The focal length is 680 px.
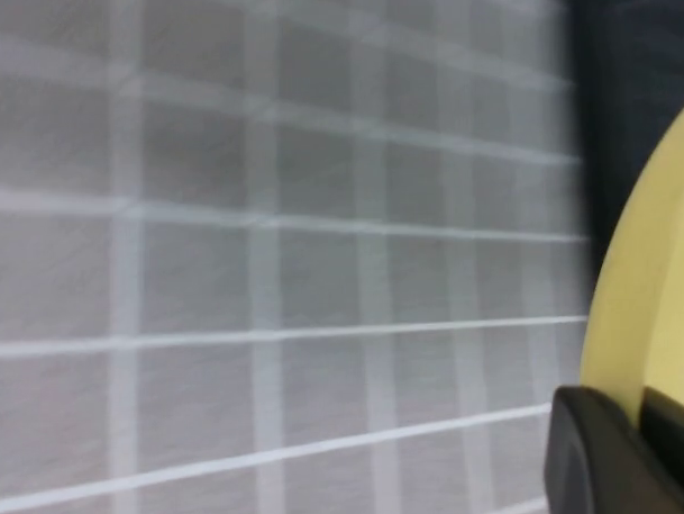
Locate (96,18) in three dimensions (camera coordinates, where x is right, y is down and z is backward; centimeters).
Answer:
(-9.1, -8.8, -25.3)

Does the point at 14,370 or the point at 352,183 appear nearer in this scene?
the point at 14,370

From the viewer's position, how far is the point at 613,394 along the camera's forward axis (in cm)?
10.4

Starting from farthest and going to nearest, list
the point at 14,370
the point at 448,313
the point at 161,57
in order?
1. the point at 448,313
2. the point at 161,57
3. the point at 14,370

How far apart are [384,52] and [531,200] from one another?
0.385ft

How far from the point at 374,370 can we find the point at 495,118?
166 millimetres

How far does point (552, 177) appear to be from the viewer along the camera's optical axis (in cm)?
39.3

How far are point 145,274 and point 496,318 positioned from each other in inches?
7.13

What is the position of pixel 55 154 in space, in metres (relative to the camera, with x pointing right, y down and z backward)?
(-0.099, -0.035, -0.237)

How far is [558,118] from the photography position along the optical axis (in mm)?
408

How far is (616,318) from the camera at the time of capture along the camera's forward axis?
0.106 m

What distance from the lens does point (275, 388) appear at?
267 mm

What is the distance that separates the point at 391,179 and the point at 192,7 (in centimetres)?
11.5

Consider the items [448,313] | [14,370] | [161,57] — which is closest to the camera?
[14,370]

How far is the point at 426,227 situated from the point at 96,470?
0.183 m

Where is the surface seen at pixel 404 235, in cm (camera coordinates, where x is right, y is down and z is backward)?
(3.0, -1.0, -32.2)

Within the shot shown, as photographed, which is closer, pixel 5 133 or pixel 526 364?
pixel 5 133

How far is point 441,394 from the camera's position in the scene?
314 mm

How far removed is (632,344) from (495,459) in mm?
238

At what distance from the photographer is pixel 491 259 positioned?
0.352 metres

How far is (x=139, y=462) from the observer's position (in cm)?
23.3

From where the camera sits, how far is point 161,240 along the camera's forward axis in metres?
0.252

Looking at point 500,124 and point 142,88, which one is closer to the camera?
point 142,88
